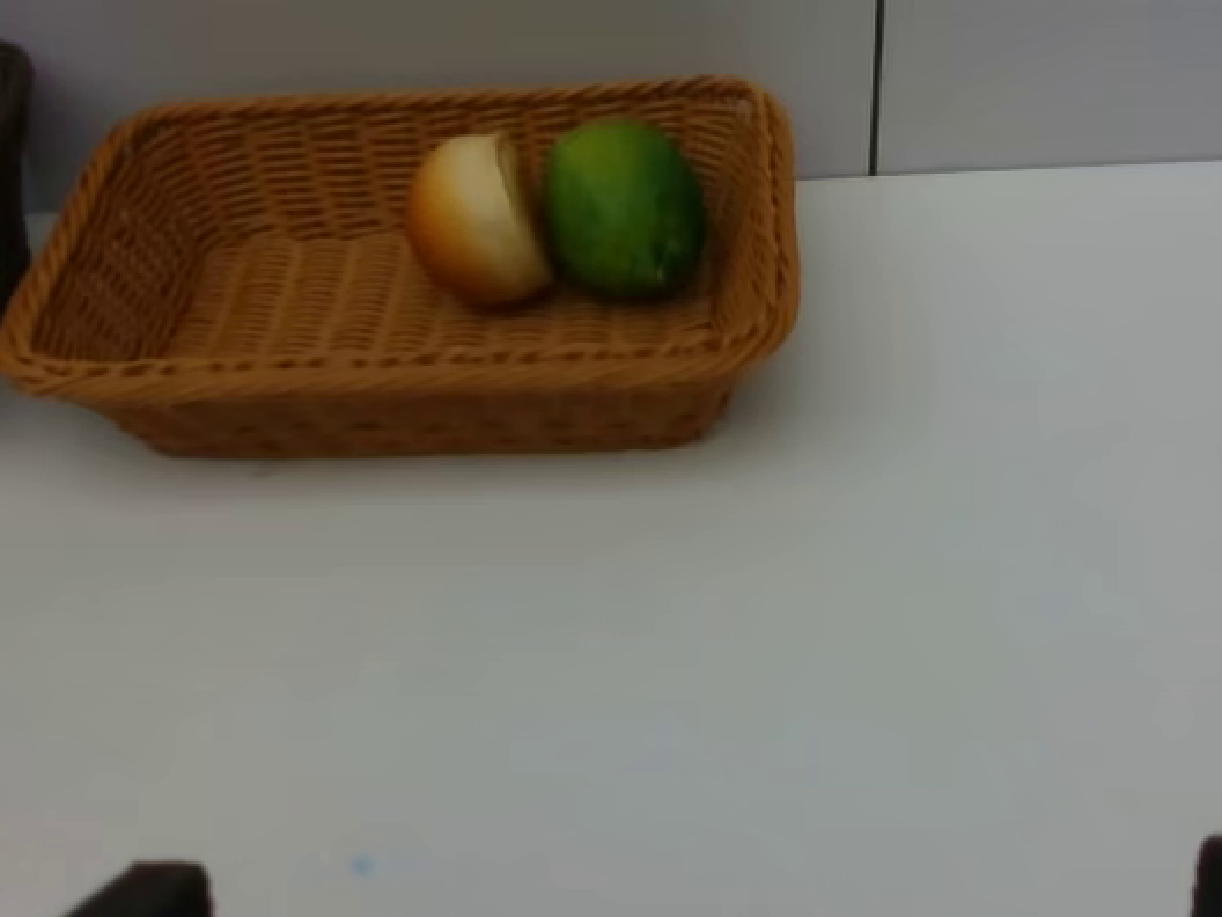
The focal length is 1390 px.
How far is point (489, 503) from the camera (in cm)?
50.1
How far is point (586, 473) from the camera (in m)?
0.51
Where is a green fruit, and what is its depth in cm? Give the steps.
Position in the image: (623, 195)
Opposite edges: (624, 121), (624, 297)
Apparent size = 297 - 121 = 176 px
Real size ≈ 6.7 cm
Distance from the camera = focal length · real size / apparent size = 1390 · 6.7 / 176 = 52.9 cm
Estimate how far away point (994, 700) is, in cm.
42.4
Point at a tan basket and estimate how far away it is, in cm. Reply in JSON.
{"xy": [227, 295], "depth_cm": 58.5}
